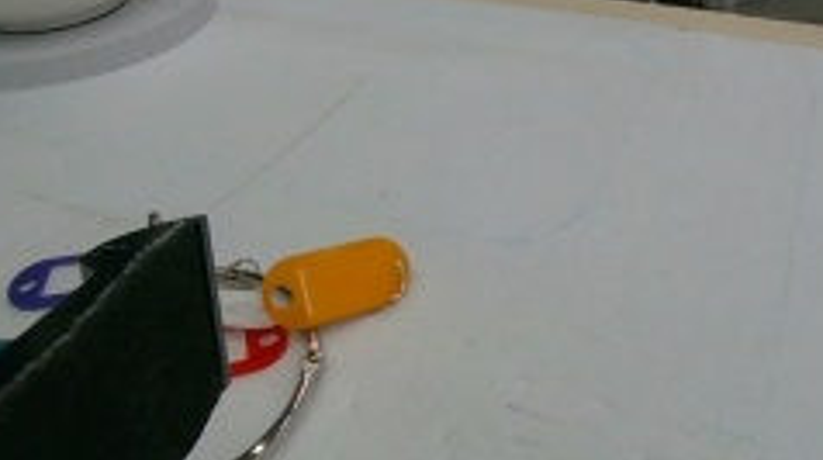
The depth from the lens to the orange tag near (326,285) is 8.8 inches.
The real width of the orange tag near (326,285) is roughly 0.8 inches.
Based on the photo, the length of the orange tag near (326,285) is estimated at 1.7 inches.
